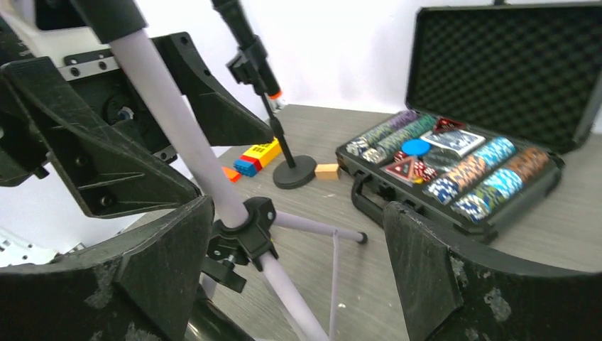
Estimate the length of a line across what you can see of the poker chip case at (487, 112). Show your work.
Physical size ≈ 33.2 cm
Edge pixels: (410, 66), (561, 156)
Size in pixels = √((561 − 410)² + (156 − 66)²) = 176 px
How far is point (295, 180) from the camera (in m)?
0.685
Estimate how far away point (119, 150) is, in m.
0.177
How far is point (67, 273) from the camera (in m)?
0.058
